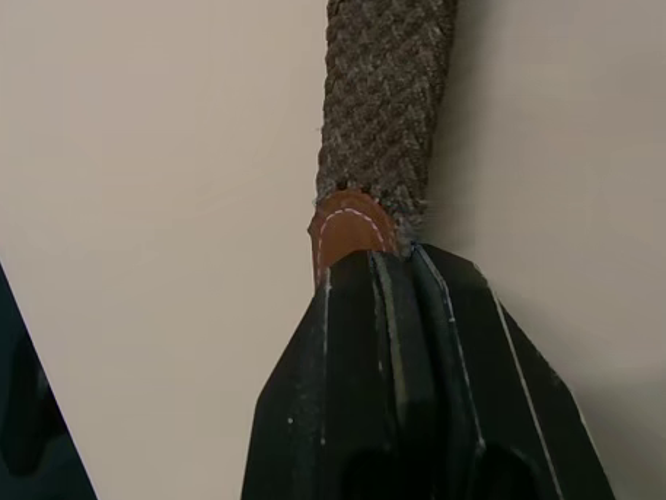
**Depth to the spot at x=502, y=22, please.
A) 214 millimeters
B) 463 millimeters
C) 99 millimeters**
C

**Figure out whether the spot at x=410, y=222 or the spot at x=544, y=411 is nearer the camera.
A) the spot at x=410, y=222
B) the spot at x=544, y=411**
B

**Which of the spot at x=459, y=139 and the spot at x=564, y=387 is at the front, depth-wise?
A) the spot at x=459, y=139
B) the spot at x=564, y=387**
B

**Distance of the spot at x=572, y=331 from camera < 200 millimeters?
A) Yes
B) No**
A

